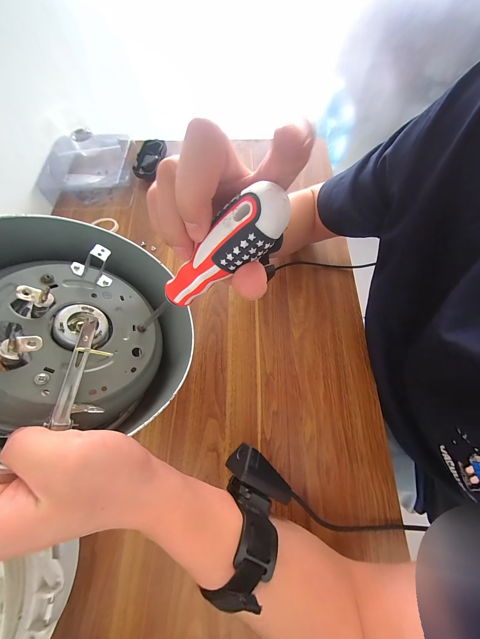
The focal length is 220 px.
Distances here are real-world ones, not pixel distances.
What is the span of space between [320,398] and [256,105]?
1.047m

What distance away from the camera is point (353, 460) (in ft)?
0.997

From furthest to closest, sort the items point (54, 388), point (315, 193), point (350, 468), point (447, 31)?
point (447, 31), point (315, 193), point (350, 468), point (54, 388)

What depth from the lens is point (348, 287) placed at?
395mm

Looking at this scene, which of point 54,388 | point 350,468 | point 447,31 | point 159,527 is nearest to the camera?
point 159,527

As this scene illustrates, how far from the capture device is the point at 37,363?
0.176 m

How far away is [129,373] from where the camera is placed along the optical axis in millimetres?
216

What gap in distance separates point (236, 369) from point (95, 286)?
0.714ft

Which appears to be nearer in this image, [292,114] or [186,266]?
[186,266]

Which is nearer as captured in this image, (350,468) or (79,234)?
(79,234)

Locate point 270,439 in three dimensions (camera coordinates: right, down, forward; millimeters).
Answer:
(43, 168, 315)

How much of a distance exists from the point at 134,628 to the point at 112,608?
0.117ft

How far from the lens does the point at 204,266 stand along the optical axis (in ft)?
0.472

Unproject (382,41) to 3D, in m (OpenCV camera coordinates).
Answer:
(0.504, -0.984, 0.791)

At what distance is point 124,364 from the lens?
216mm

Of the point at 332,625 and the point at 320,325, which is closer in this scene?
the point at 332,625

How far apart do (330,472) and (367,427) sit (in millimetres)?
83

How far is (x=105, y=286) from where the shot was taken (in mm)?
235

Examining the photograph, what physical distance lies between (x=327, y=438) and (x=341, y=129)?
1387mm

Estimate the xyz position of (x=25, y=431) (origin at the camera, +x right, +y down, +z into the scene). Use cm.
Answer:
(-13.0, 6.8, 13.5)

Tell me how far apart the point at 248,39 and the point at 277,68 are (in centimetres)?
25.1

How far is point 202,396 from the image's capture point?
0.335 m

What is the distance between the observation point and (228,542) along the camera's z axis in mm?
169
